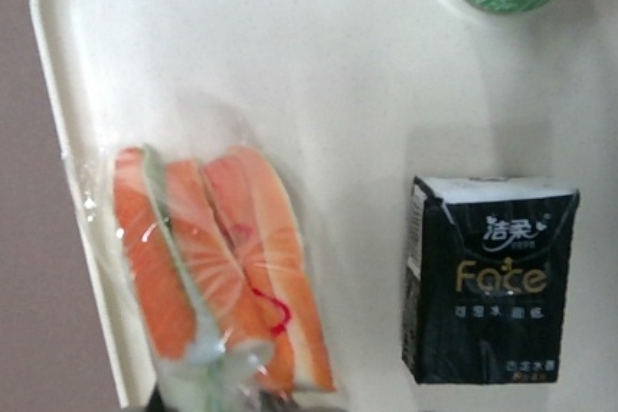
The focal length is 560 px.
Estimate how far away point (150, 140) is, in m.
0.207
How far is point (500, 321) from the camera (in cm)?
19.1
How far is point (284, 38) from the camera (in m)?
0.203
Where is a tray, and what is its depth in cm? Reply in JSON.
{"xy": [284, 0], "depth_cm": 20.0}
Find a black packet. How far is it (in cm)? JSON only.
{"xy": [489, 241], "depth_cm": 18.6}
